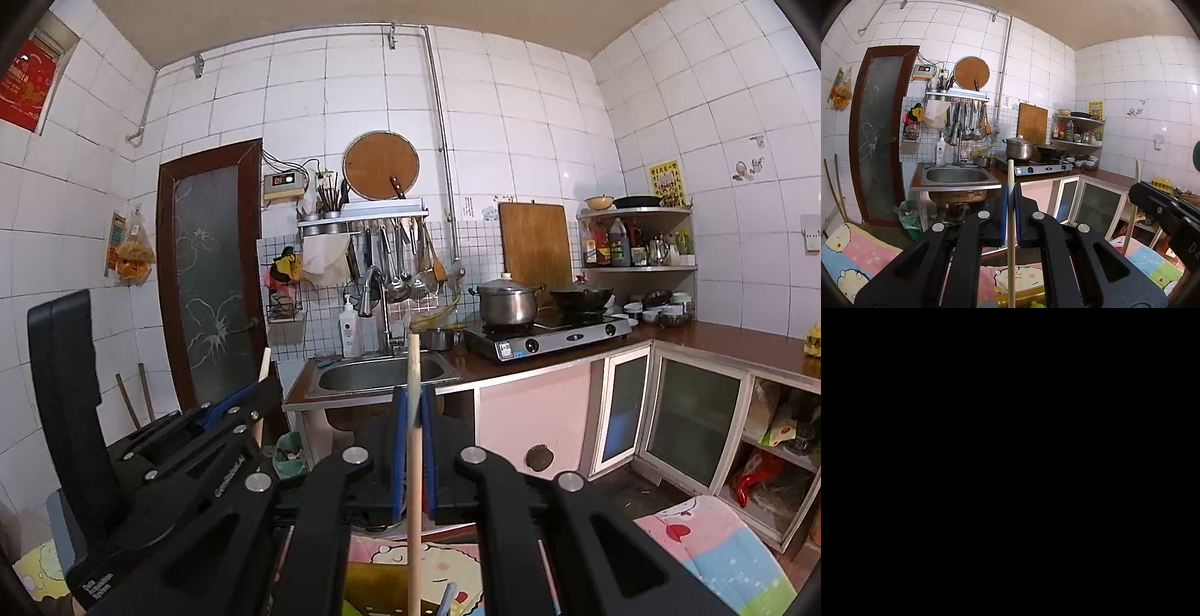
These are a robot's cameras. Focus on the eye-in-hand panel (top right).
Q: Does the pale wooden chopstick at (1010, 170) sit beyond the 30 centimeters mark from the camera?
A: No.
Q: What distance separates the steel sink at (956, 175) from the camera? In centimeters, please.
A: The steel sink at (956, 175) is at a depth of 100.7 centimeters.
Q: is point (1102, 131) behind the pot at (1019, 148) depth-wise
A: Yes.
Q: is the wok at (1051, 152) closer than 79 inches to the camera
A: Yes.
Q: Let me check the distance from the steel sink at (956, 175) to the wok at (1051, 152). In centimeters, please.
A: Taking depth into account, the steel sink at (956, 175) and the wok at (1051, 152) are 89.7 centimeters apart.
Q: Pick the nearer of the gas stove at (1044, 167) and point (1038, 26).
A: In the comparison between the gas stove at (1044, 167) and point (1038, 26), the closer to the camera is the gas stove at (1044, 167).
